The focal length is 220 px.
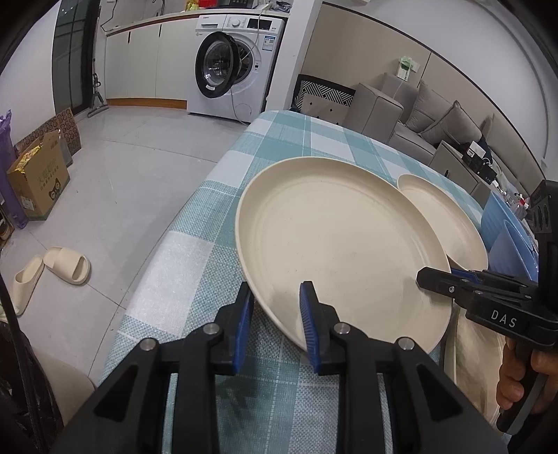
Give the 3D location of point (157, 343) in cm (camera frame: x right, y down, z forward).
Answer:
(-4.5, 4.2, 6.4)

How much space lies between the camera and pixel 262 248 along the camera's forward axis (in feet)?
0.493

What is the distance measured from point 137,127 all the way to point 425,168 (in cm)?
169.6

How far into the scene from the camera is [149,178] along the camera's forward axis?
0.863 metres

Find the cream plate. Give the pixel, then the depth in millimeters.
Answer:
(334, 240), 173 millimeters

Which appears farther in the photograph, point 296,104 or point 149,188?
point 296,104

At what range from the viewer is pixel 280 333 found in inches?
4.93

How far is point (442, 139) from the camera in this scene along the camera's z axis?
1.148 metres

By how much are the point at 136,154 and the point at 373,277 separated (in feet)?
4.227

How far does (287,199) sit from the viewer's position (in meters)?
0.184

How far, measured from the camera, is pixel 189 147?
3.599 feet

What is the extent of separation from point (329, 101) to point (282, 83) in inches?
25.59

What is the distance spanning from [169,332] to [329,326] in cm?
9.3

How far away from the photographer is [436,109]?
114.7cm

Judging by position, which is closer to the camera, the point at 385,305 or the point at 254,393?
the point at 254,393

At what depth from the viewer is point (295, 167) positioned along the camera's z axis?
19.5cm

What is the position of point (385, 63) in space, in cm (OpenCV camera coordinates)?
(93.5, -145.5, 124.0)

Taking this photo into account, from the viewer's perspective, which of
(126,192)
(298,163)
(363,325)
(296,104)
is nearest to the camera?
(363,325)
